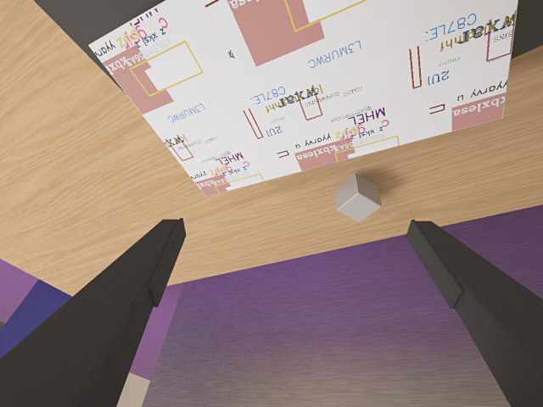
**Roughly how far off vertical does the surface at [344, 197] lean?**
1 deg

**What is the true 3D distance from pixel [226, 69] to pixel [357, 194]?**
171 millimeters

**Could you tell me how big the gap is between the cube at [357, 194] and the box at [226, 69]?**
62 millimeters

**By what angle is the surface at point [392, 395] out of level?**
90 deg

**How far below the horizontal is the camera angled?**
45 deg

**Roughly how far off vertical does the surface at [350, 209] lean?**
90 deg

